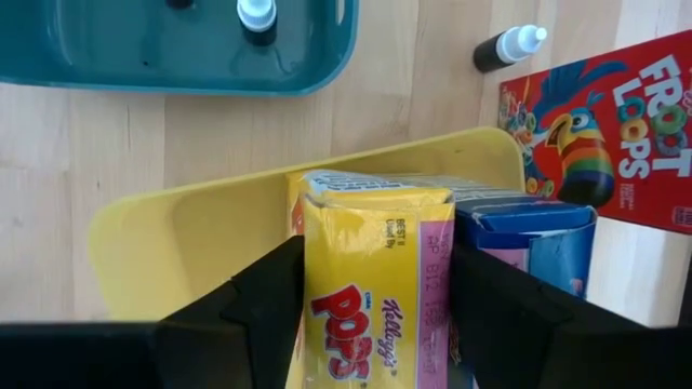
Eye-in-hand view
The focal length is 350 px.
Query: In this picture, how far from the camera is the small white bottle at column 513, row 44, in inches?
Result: 7.3 inches
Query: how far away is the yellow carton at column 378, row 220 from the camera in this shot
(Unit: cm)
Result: 8.2 centimeters
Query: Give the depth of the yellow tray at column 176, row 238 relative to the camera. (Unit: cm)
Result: 20.1 centimeters
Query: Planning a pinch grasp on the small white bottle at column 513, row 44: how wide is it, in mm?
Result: 18 millimeters
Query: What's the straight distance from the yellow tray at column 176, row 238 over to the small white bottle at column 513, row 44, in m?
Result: 0.214 meters
